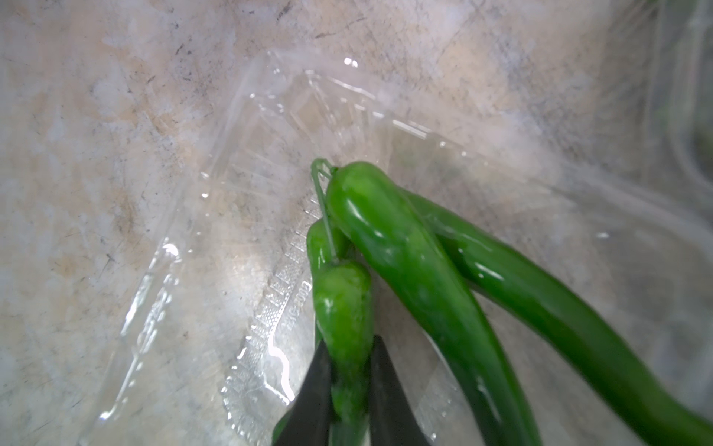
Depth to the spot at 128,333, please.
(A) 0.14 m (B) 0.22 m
A
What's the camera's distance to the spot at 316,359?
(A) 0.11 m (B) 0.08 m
B
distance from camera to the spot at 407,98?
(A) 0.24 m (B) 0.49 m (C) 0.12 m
C
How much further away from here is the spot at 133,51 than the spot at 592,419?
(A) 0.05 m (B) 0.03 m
A
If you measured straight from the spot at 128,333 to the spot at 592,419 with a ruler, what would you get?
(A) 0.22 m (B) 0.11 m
A
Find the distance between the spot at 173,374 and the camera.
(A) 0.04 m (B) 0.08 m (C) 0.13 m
C
